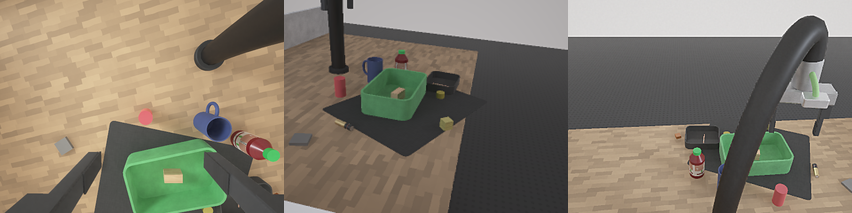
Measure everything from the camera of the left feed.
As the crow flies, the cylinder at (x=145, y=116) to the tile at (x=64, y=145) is 31.8cm.
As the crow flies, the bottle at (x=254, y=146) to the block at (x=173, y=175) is 24.2cm.
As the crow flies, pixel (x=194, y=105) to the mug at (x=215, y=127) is 9.1cm.
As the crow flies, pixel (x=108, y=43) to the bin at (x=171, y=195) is 55.8cm.
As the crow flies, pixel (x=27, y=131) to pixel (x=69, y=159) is 18.1cm.
